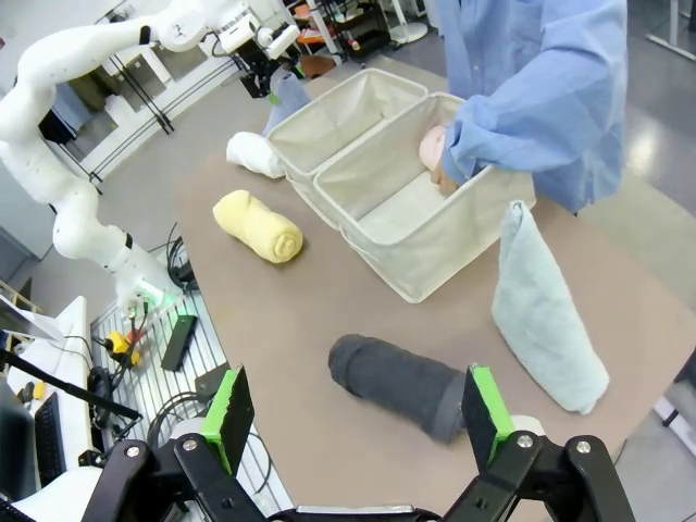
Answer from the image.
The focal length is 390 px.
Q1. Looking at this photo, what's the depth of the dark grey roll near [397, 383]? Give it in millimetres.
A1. 453

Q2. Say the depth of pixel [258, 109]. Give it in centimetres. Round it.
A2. 312

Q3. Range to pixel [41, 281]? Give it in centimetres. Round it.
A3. 320

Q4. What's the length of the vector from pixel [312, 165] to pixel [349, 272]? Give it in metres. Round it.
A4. 0.31

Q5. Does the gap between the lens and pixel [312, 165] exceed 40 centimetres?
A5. yep

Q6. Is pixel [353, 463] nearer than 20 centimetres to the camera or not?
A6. nope

